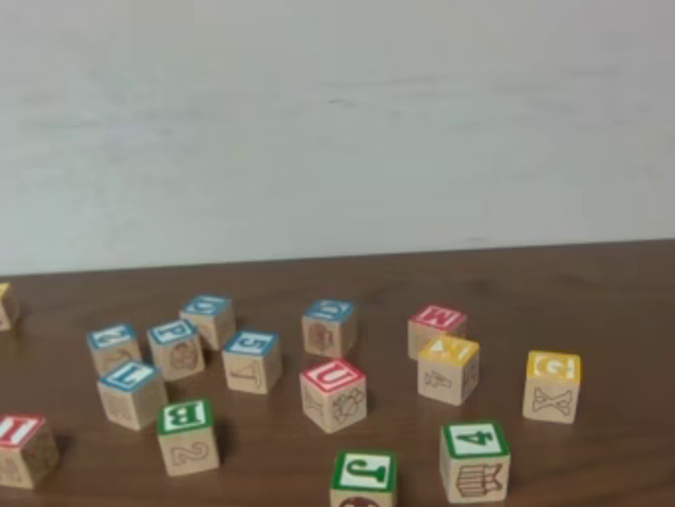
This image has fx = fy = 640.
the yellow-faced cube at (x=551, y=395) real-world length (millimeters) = 42
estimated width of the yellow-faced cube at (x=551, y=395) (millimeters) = 29
